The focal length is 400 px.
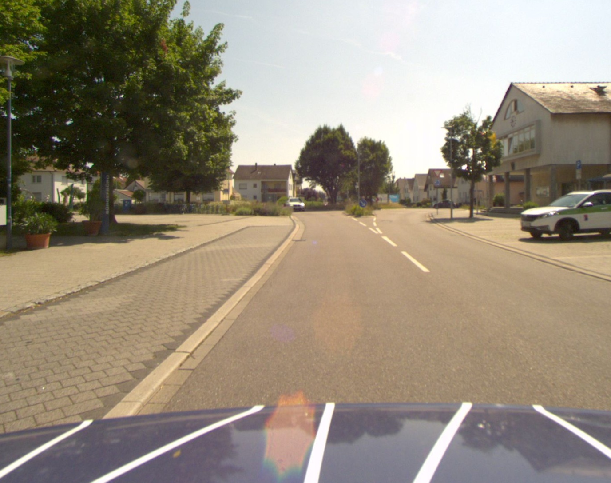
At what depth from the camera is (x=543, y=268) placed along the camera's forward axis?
9.19m

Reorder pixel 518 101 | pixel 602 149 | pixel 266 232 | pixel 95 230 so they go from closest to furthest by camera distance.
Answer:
pixel 95 230, pixel 266 232, pixel 602 149, pixel 518 101

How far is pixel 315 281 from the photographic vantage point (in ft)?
27.0

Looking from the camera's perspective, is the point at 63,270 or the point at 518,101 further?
the point at 518,101

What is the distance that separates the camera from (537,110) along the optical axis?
2890 cm

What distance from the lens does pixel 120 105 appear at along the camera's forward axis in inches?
537

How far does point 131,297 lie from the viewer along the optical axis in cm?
700

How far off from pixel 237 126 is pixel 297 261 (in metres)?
11.7

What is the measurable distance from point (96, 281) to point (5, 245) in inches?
267

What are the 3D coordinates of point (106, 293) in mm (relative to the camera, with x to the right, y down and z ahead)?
(-3348, 846, 7214)

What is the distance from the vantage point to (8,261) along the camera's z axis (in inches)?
393

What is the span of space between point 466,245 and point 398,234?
364 centimetres

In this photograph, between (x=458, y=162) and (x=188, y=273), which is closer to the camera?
(x=188, y=273)

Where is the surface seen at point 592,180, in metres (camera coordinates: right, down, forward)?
(18.67, -3.93, 24.78)

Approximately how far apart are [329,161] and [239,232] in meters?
32.2

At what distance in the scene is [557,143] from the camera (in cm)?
2712

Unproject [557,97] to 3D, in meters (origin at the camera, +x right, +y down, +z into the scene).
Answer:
(19.30, -10.96, 28.82)

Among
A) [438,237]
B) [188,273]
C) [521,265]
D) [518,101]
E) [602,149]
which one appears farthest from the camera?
[518,101]

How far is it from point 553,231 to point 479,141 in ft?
52.8

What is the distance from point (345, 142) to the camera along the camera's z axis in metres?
49.4

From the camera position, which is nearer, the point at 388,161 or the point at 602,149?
the point at 602,149

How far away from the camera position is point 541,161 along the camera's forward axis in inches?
1130

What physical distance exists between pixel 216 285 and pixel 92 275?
8.40 ft
